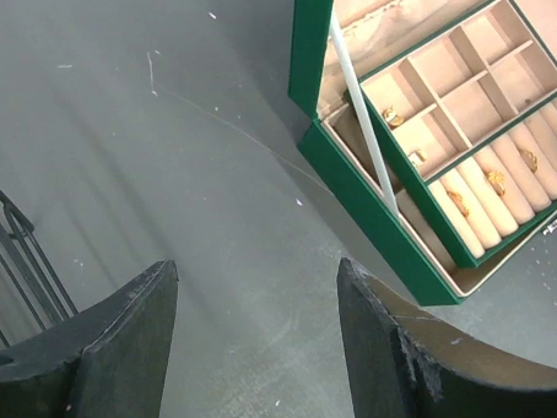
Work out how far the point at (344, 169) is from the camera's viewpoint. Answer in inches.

14.5 in

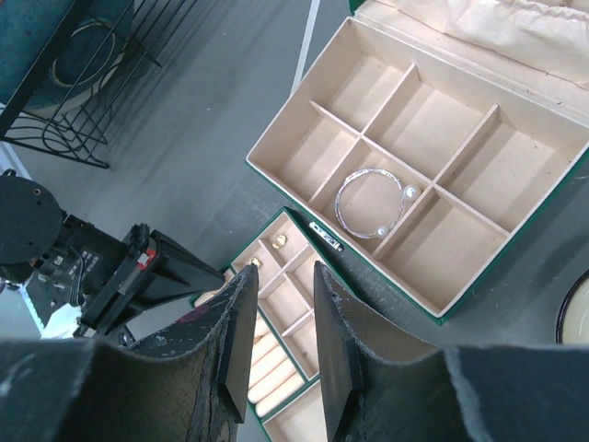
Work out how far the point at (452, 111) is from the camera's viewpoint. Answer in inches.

13.0 in

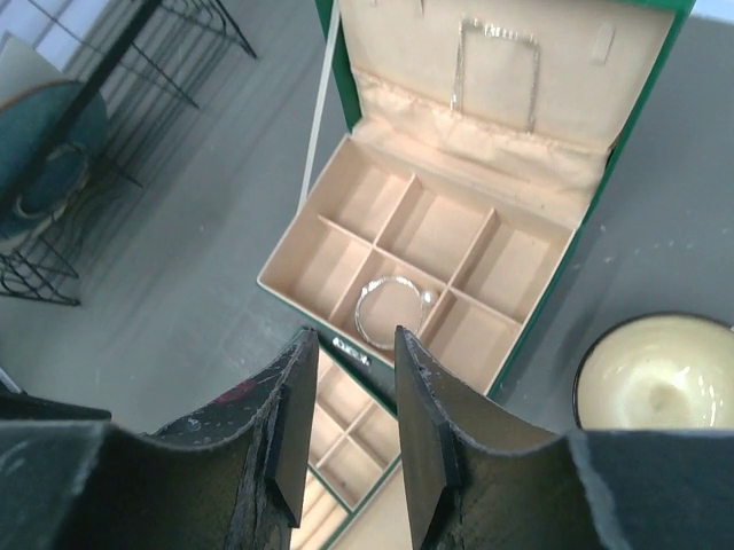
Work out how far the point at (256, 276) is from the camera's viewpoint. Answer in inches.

19.3 in

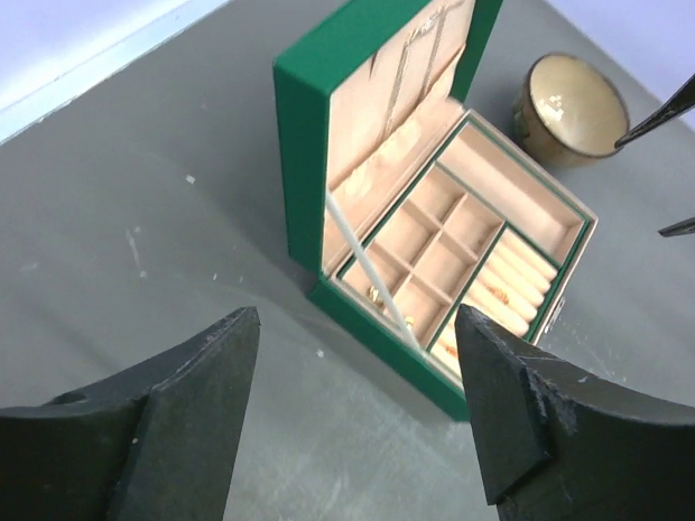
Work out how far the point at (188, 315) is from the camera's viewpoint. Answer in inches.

13.6 in

